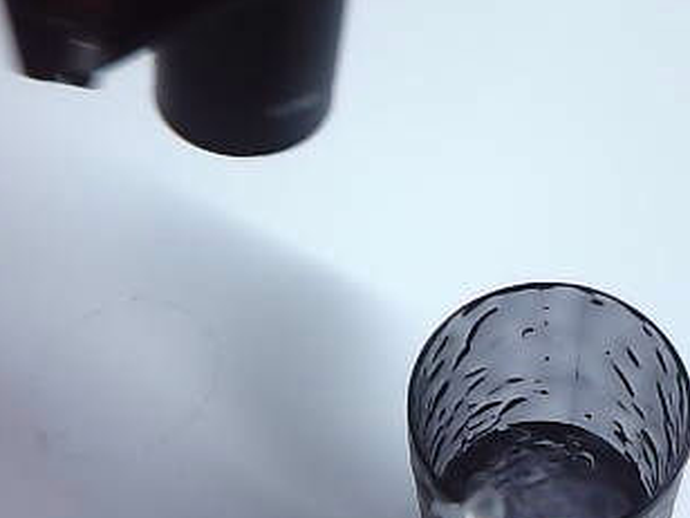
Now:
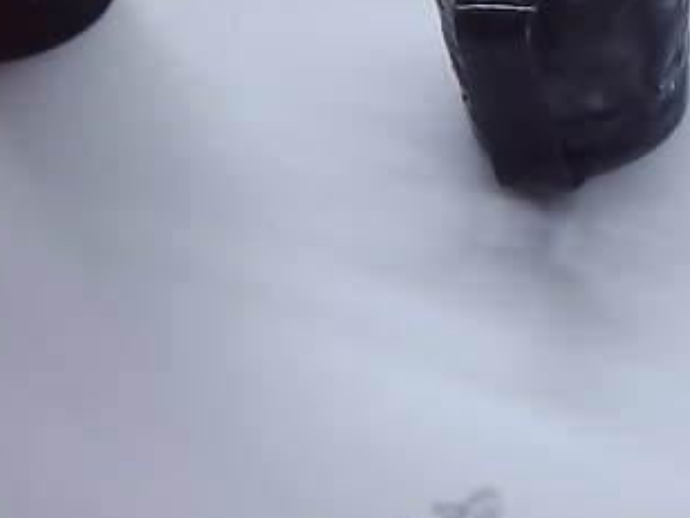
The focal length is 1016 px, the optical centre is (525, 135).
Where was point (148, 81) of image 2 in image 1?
[128, 434]
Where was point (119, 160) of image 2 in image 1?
out of view
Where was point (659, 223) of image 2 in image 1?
out of view
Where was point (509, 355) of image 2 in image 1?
out of view
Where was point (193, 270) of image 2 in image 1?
out of view
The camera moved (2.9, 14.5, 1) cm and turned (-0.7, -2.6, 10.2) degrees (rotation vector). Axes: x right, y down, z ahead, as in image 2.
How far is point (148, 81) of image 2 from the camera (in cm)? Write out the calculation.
Match in image 1: (128, 434)
Lens distortion: small
Corrected for the turn = (128, 434) rotated by (0.7, 2.6, -10.2) degrees = (238, 476)
Parallax in y = 476 − 81 = 395 px
Pixels from centre = 476 − 135 = 341 px
Depth = (focal length × move down − pixels from centre × move ahead) / parallax = (1016 × 14.5 − 341 × 1) / 395 = (14732 − 341) / 395 = 14391 / 395 = 36.4 cm
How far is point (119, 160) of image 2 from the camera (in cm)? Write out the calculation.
Match in image 1: out of view, so can't triangulate
Depth ≈ 33.8 cm
